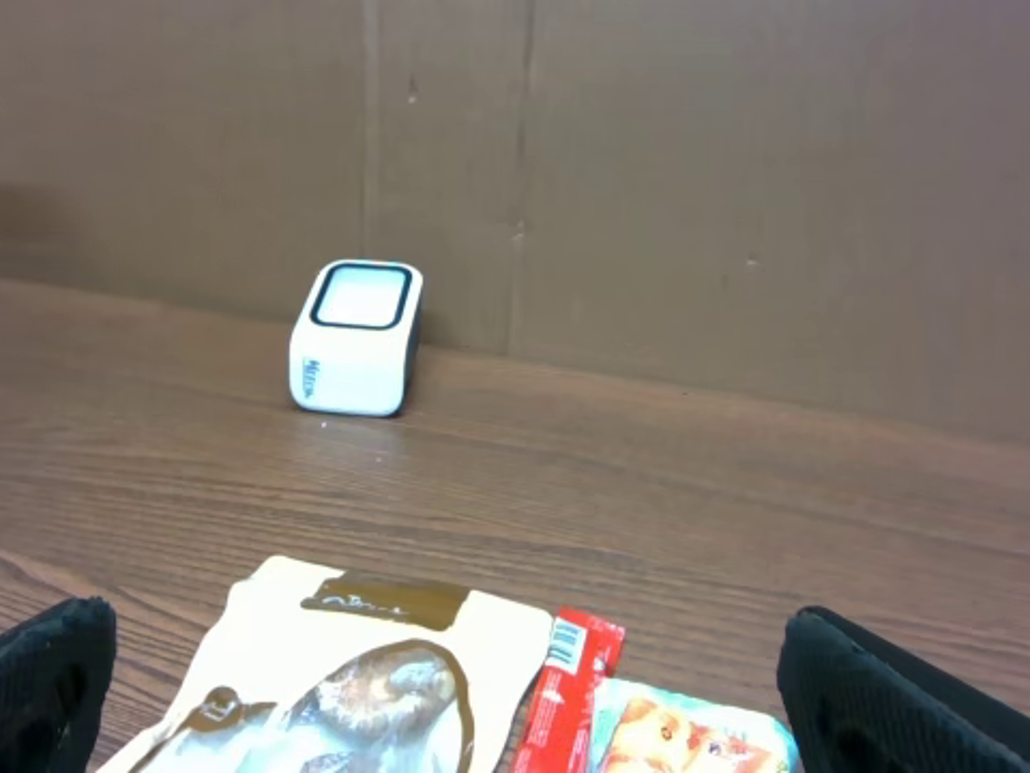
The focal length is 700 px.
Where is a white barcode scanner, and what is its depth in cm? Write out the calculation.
Location: (355, 340)
Endpoints: (295, 332), (417, 342)
Size in the image = √((417 − 295)² + (342 − 332)²) = 122 px
True size ≈ 9.2 cm
Depth = focal length × true size / size in the image = 700 × 9.2 / 122 = 52.8 cm
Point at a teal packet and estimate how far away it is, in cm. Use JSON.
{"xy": [664, 731], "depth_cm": 23.7}
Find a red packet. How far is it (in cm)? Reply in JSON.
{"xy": [589, 636], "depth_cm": 33.0}
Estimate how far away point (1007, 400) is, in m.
0.521
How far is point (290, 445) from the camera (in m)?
0.494
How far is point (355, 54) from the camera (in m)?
0.592
